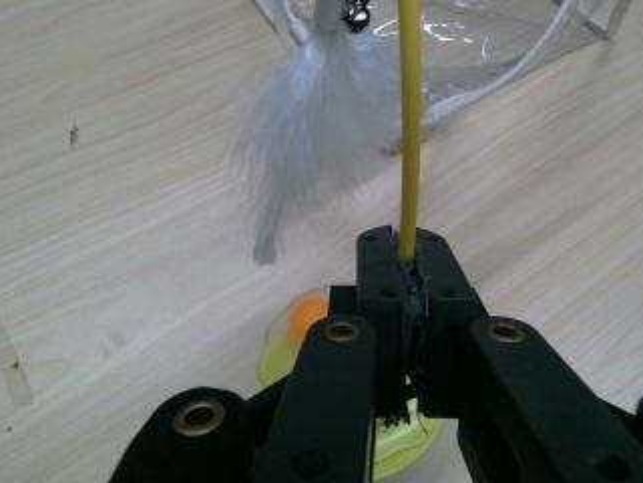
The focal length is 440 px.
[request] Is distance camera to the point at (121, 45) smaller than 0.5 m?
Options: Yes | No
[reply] Yes
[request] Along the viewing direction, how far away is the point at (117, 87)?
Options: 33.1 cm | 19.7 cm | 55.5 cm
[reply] 33.1 cm
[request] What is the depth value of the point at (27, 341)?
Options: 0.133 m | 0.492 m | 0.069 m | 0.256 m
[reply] 0.256 m
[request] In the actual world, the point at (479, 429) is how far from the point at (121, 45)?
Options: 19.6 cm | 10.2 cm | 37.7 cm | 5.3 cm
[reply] 37.7 cm
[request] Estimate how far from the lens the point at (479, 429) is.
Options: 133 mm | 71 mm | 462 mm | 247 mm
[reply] 71 mm
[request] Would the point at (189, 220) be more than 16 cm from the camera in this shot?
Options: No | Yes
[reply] Yes
